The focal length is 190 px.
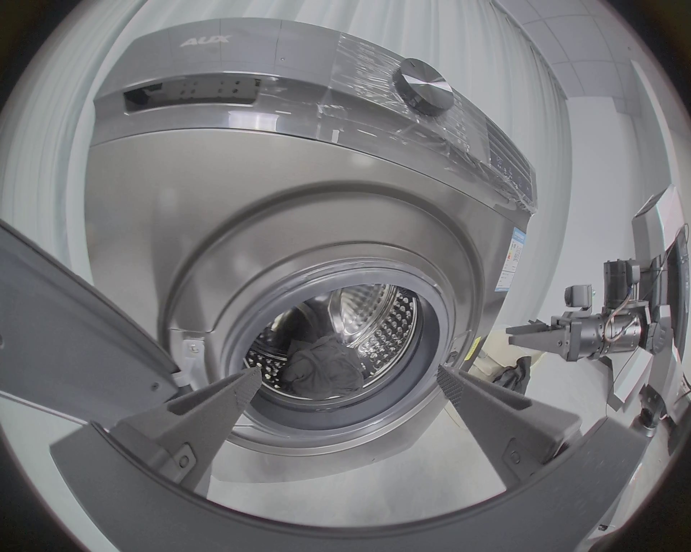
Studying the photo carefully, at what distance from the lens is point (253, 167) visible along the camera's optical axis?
0.115 meters

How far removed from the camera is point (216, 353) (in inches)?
6.32

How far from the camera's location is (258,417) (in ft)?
0.692

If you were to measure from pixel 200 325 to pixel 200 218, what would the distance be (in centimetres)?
10.1

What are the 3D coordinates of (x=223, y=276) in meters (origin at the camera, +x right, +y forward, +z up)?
(-0.103, 0.141, -0.001)

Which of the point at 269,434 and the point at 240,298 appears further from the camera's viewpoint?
the point at 269,434

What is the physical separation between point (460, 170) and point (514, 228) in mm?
170

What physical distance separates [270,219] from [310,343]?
1.209 feet

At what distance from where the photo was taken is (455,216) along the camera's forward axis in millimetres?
185

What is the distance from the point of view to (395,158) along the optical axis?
0.140 metres

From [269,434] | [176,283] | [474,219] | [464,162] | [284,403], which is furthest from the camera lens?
[284,403]

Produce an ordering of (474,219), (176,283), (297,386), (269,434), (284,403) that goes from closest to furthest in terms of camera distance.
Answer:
(176,283) → (474,219) → (269,434) → (284,403) → (297,386)

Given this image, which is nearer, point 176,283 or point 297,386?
point 176,283

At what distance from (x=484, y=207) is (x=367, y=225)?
0.160 m

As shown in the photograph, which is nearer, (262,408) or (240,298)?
(240,298)

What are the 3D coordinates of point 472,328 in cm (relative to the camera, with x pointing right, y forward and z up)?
(22.4, 28.7, -9.5)

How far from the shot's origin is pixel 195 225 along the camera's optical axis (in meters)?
0.116

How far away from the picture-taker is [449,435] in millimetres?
524

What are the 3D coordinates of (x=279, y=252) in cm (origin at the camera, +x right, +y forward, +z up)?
(-5.6, 15.1, 1.9)

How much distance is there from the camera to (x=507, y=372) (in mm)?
416

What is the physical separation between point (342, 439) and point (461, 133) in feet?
1.669

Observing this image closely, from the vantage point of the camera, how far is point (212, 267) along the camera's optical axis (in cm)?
13.5

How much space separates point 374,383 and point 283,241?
1.175 feet
